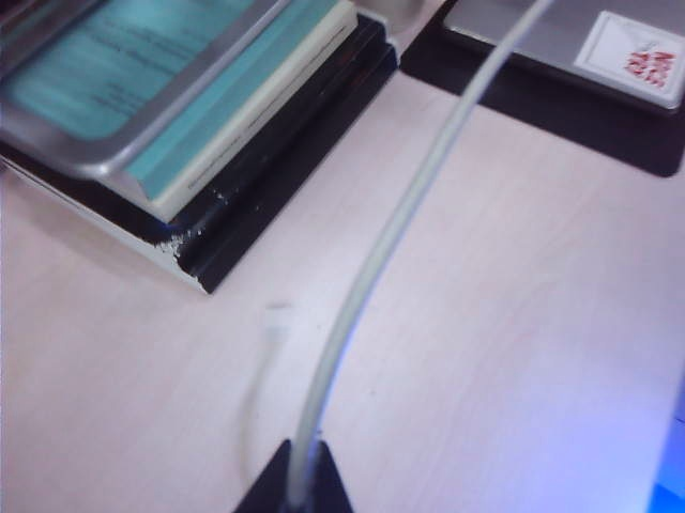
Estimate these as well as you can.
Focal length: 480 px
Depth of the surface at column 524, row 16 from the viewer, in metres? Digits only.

0.48

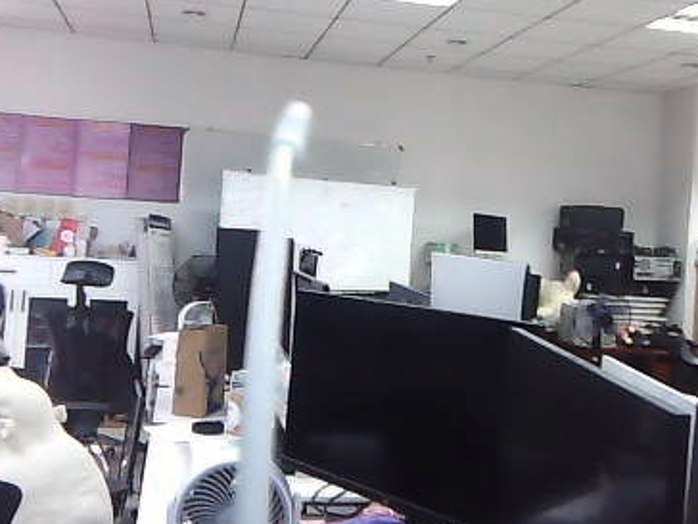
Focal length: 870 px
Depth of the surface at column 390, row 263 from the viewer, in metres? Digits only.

7.34

